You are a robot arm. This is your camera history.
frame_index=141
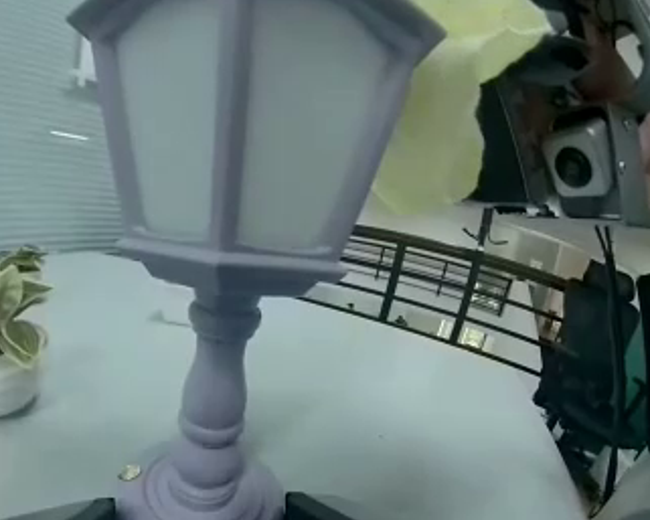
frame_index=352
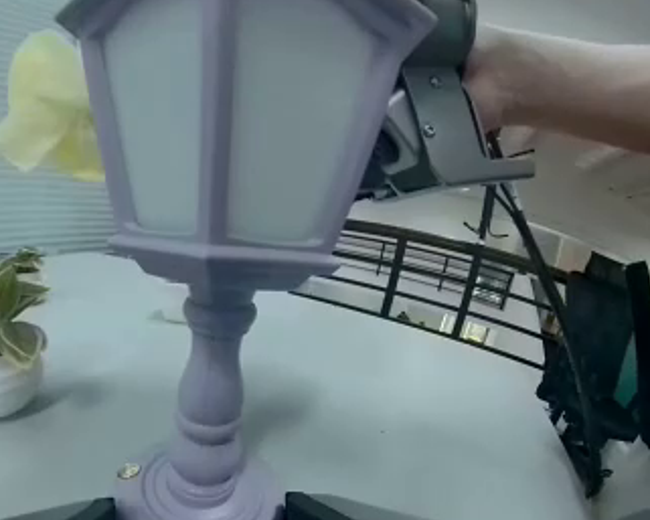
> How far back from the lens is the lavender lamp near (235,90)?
Roughly 4.6 cm from the viewpoint.
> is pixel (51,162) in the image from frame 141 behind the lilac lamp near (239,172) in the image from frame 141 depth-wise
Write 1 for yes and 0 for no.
1
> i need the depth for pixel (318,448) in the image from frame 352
Roughly 15.8 cm.
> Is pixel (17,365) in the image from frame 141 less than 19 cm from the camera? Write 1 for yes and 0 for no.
1
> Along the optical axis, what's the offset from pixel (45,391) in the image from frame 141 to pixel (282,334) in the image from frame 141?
Around 22.9 cm, I think.
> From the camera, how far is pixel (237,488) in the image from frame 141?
I'd estimate 7.8 cm.
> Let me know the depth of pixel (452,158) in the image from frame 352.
It's about 13.6 cm away.
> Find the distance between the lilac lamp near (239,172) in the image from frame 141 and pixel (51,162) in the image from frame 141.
92.0 cm
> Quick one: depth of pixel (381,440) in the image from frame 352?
Around 18.2 cm.
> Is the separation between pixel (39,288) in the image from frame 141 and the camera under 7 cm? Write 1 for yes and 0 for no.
0
